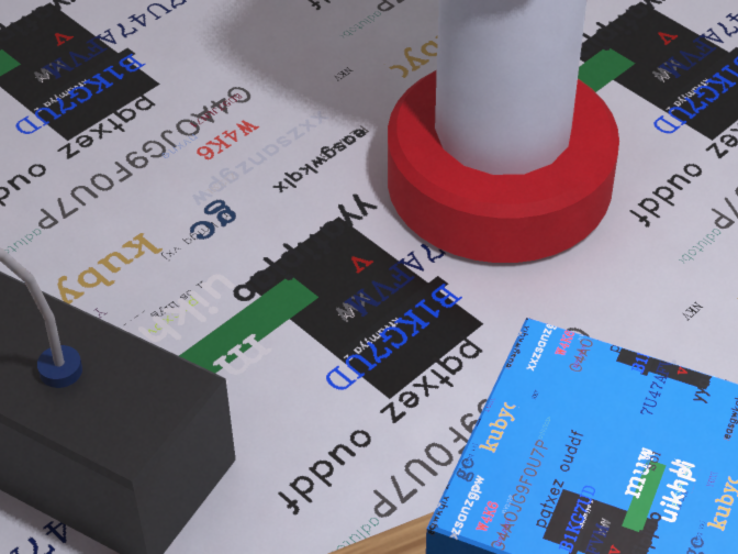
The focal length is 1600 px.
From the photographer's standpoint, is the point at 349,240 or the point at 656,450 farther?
the point at 349,240

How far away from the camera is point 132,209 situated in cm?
68.9

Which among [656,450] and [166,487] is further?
[166,487]

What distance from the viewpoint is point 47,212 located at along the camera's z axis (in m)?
0.688

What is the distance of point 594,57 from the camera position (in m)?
0.752

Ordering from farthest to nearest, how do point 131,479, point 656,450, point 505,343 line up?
1. point 505,343
2. point 131,479
3. point 656,450

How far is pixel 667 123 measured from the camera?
0.722 metres

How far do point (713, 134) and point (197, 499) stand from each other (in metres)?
0.294

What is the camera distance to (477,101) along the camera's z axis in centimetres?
62.6

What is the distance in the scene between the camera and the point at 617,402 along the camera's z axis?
38.7 centimetres

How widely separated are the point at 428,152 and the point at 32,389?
198 mm

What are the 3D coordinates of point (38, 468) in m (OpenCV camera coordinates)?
(-0.116, 0.067, 0.560)

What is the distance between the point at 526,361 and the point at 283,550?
0.684 feet

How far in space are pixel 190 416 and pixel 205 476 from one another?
0.128 feet

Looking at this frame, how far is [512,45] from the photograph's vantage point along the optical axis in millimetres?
600

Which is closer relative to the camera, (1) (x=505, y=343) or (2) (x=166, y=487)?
(2) (x=166, y=487)

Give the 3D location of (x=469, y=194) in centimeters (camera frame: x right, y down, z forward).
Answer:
(4.1, -3.4, 64.5)

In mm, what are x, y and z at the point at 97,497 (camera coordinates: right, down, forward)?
(-94, 76, 550)

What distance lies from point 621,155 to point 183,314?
0.208m

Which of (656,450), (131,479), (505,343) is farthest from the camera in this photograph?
(505,343)

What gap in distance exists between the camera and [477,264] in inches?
26.23

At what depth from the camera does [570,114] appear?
2.124 ft
